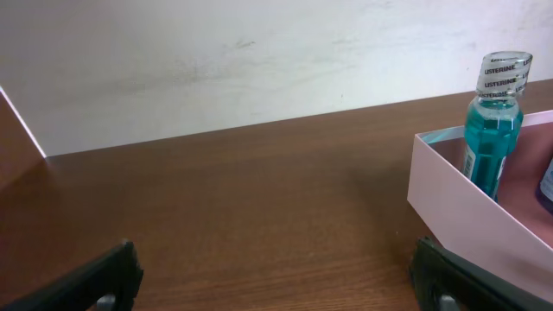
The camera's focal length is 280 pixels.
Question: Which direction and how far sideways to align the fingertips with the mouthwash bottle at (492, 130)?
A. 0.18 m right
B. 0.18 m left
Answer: A.

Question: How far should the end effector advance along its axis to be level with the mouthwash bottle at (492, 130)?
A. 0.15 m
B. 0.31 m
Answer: A.

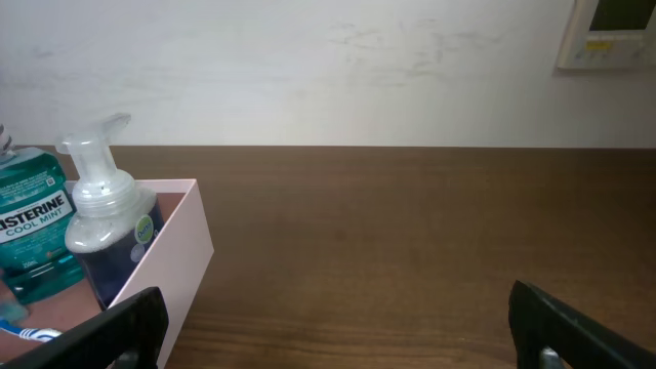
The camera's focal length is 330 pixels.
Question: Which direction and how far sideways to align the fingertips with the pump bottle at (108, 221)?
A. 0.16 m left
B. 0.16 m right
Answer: A.

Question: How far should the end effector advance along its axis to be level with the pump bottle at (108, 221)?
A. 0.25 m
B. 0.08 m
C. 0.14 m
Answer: C.

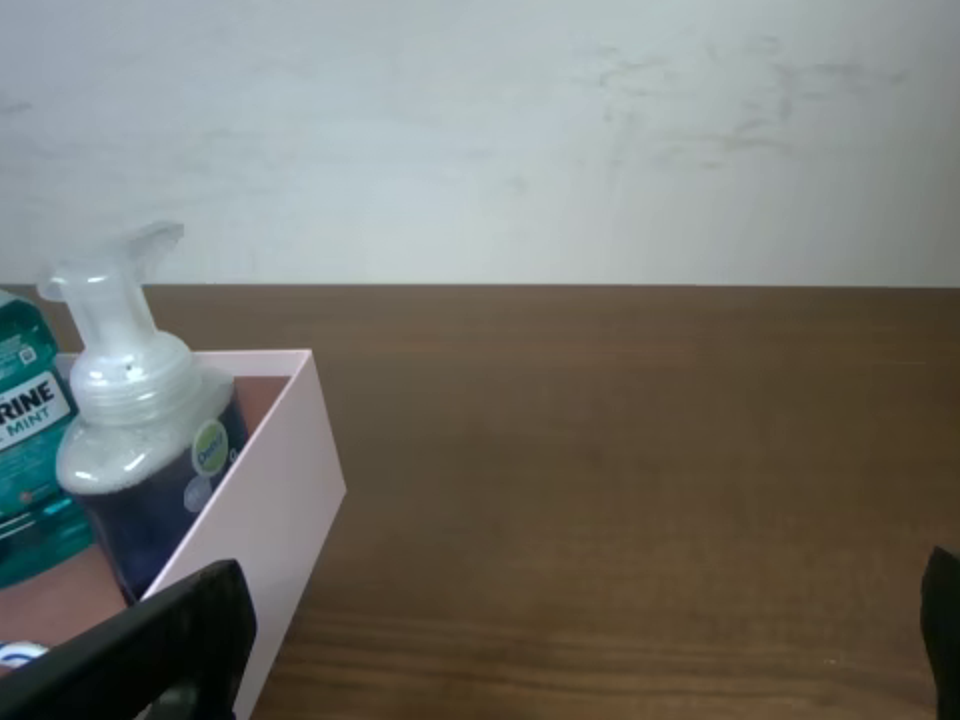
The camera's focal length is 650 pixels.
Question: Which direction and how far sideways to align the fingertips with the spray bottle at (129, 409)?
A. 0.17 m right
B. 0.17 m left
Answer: B.

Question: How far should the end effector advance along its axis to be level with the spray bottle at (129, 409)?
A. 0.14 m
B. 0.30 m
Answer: A.

